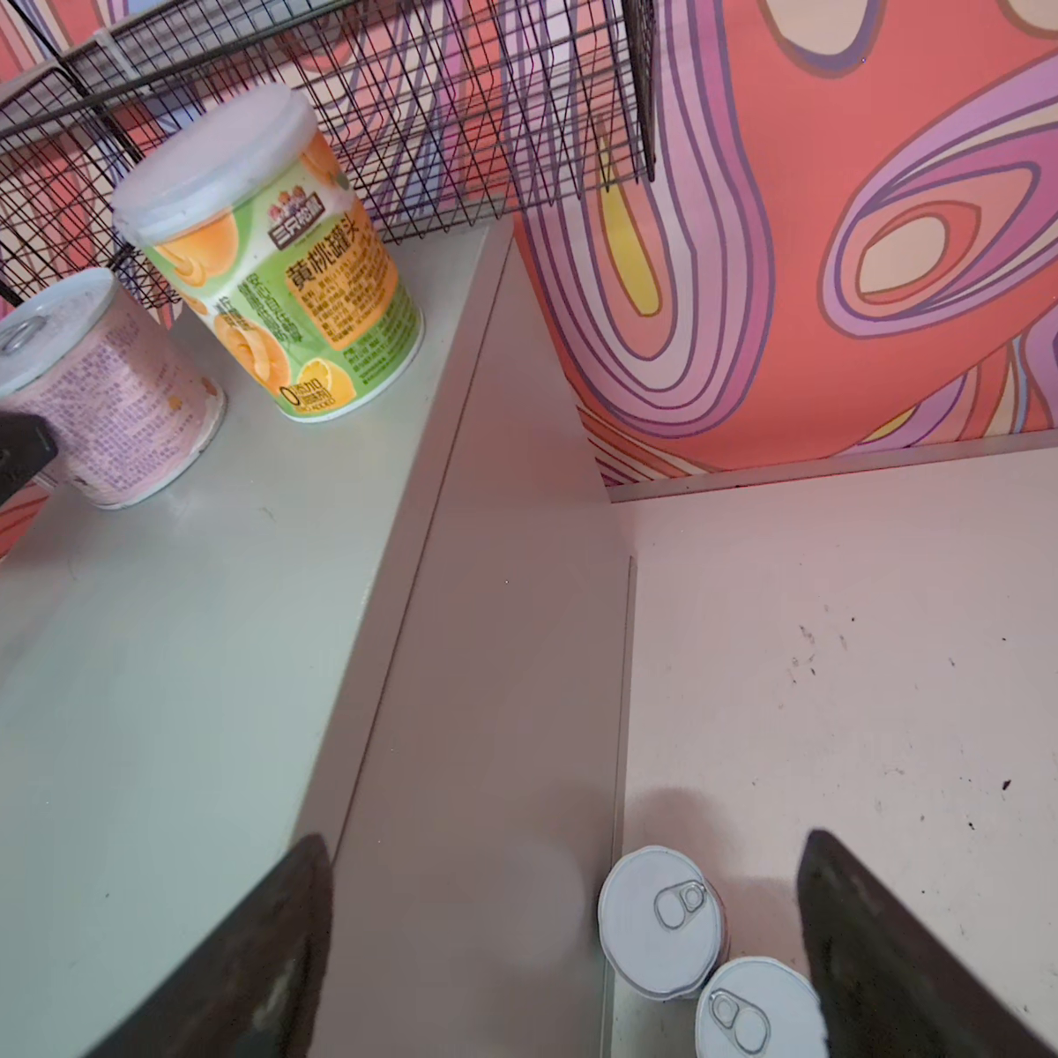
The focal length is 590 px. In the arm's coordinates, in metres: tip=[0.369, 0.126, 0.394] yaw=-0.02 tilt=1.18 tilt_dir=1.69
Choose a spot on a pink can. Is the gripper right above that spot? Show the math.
Pink can: at (92, 393)
Spot straight below the gripper: (729, 997)
Gap right in the picture ≈ -0.180 m
Gap up in the picture ≈ 0.163 m
Picture right, in the arm's axes = (cos(yaw), sin(yaw)) = (cos(-0.02), sin(-0.02)) = (1.000, -0.020)
Picture up, in the arm's axes = (-sin(yaw), cos(yaw)) = (0.020, 1.000)
Move = gap right * picture right + gap up * picture up = -0.180 * (1.000, -0.020) + 0.163 * (0.020, 1.000) = (-0.177, 0.167) m
Goal = tip + move = (0.369, 0.126) + (-0.177, 0.167) = (0.192, 0.293) m
Distance to move = sqrt((-0.177)^2 + 0.167^2) = 0.243 m
Lined up (within 0.02 m)? 0.243 >= 0.02, so no
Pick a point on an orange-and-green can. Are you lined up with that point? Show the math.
Orange-and-green can: at (283, 265)
Spot straight below the gripper: (729, 997)
Gap right in the picture ≈ -0.084 m
Gap up in the picture ≈ 0.172 m
Picture right, in the arm's axes = (cos(yaw), sin(yaw)) = (cos(-0.02), sin(-0.02)) = (1.000, -0.020)
Picture up, in the arm's axes = (-sin(yaw), cos(yaw)) = (0.020, 1.000)
Move = gap right * picture right + gap up * picture up = -0.084 * (1.000, -0.020) + 0.172 * (0.020, 1.000) = (-0.081, 0.174) m
Goal = tip + move = (0.369, 0.126) + (-0.081, 0.174) = (0.288, 0.300) m
Distance to move = sqrt((-0.081)^2 + 0.174^2) = 0.192 m
Lined up (within 0.02 m)? 0.192 >= 0.02, so no
